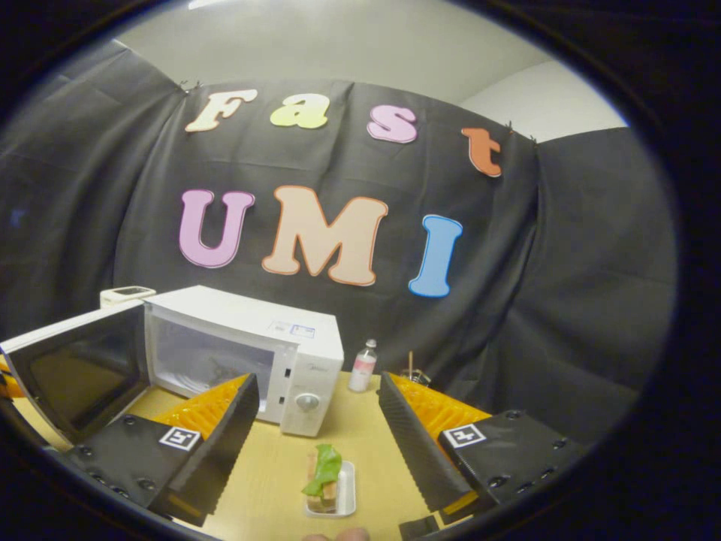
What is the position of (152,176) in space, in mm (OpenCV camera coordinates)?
(-856, -473, 662)

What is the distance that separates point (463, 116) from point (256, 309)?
123.7cm

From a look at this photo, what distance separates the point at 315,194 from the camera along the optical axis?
767mm

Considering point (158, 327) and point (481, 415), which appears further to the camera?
point (158, 327)

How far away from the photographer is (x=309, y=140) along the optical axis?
0.76 metres

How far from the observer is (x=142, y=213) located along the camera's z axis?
658mm

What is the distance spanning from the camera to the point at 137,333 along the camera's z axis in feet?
1.02

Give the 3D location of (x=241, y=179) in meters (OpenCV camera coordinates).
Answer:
(-0.409, -0.373, 0.728)

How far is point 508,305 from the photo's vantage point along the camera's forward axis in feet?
2.87

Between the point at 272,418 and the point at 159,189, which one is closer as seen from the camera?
the point at 272,418

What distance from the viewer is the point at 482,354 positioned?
0.89 metres

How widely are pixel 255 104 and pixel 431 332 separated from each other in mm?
1273

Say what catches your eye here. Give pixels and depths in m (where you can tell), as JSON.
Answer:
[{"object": "green leaf", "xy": [324, 466]}, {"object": "small bottle", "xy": [363, 364], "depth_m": 0.671}, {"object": "white microwave", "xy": [247, 327], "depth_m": 0.400}, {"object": "small white tray", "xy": [348, 492]}]

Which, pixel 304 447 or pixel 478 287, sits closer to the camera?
pixel 304 447

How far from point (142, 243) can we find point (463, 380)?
1487mm

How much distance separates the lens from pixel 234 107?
0.72 meters

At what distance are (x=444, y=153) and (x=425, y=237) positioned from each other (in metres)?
0.41

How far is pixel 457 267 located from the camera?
2.772 ft
